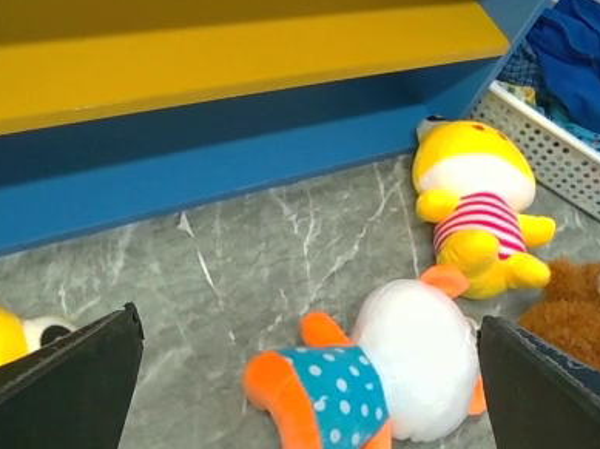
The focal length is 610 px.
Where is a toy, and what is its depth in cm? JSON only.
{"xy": [474, 178], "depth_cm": 54.6}
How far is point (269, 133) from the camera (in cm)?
57.5
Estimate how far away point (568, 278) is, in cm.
50.8
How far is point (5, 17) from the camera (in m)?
0.374
